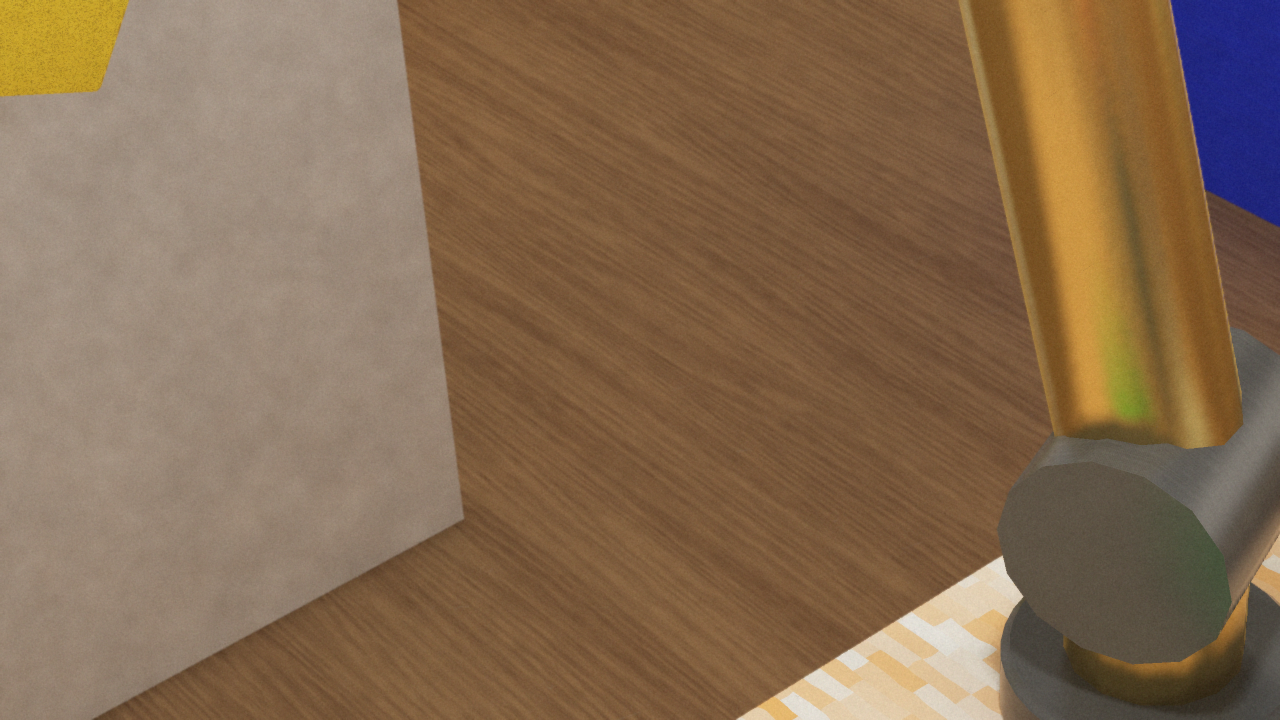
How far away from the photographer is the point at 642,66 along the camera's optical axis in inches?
136.86

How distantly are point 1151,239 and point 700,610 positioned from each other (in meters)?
1.613

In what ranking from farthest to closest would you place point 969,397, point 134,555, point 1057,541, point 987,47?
1. point 969,397
2. point 134,555
3. point 1057,541
4. point 987,47

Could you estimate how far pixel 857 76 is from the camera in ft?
11.233

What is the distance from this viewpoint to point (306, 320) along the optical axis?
8.299 feet

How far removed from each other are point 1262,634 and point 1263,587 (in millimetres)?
80

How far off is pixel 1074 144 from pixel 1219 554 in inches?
6.87

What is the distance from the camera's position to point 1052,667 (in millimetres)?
1205

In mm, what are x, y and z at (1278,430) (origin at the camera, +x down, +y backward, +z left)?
(29, -1142, -258)

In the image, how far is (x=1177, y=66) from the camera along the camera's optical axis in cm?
105.3

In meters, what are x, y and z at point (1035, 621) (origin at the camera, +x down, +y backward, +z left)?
(0.114, -1.229, -0.172)

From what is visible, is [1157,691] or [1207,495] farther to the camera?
[1157,691]

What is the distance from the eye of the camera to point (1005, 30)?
1031 millimetres

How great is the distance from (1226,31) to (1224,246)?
234mm

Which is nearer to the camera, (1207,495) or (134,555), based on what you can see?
(1207,495)

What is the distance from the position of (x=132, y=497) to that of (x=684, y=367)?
0.693 m

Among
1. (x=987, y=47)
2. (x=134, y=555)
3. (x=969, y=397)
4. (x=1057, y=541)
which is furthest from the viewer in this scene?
(x=969, y=397)

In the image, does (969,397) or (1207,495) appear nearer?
(1207,495)

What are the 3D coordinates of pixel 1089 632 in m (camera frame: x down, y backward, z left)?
(0.111, -1.151, -0.183)

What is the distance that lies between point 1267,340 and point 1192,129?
1910 millimetres

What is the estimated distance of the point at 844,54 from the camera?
3469 mm

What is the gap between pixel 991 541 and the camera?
2.702 m

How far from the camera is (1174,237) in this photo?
1070 millimetres
